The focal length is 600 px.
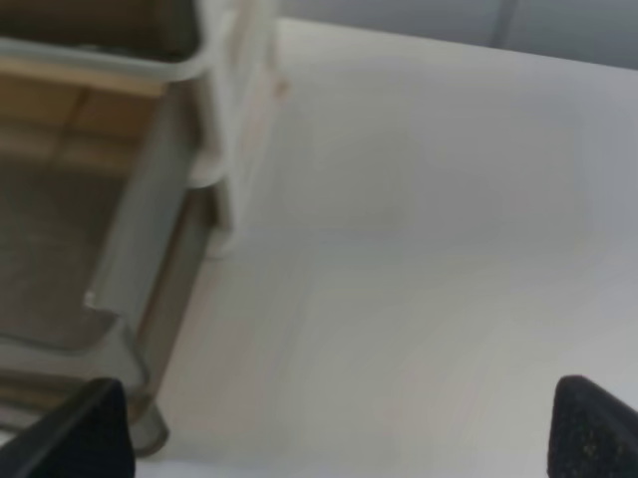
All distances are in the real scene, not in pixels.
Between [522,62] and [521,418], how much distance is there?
12.69 inches

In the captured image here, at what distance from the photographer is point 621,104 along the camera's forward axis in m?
0.517

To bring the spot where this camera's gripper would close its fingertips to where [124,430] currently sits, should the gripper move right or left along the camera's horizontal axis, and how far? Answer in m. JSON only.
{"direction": "left", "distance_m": 0.043}

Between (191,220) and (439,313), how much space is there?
17.6cm

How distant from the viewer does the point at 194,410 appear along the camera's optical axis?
1.209ft

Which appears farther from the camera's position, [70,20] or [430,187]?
[430,187]

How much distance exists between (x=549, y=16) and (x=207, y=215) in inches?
14.38

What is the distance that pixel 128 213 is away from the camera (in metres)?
0.256

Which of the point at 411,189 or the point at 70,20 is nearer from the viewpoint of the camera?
the point at 70,20

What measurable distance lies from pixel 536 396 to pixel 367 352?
0.358 ft

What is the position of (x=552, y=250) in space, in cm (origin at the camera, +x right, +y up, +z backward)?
(17.1, -0.5, -44.0)

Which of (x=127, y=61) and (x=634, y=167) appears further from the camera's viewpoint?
(x=634, y=167)

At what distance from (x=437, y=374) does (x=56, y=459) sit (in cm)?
31.9

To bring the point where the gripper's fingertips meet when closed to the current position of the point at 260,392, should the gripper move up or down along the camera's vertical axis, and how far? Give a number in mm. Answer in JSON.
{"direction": "down", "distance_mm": 63}

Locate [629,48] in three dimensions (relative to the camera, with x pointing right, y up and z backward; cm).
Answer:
(28.8, 18.0, -55.9)

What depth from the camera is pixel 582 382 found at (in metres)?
0.111

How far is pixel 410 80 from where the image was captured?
1.718 ft

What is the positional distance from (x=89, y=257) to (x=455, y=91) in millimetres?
326

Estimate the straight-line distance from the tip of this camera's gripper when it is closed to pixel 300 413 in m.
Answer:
0.261

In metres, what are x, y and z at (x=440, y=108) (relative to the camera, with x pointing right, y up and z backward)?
(0.104, 0.114, -0.508)

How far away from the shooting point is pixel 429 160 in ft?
1.571

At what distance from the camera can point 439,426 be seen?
0.369 metres

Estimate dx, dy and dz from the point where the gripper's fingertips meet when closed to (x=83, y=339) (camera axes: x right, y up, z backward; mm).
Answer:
(-102, -10, -133)

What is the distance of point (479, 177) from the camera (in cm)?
47.2

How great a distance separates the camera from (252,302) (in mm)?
408
